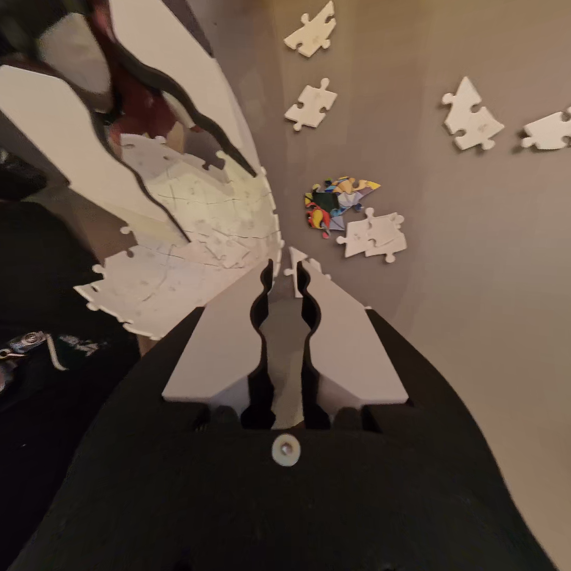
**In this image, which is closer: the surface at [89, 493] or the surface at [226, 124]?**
The surface at [89, 493].

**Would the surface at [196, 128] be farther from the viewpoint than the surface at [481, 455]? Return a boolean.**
True

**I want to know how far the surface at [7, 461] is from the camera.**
Roughly 16 centimeters.

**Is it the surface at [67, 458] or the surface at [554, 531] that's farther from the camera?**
The surface at [67, 458].

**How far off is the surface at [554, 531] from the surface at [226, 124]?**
Roughly 30 centimeters.

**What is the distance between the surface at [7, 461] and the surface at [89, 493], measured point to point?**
Roughly 20 centimeters.

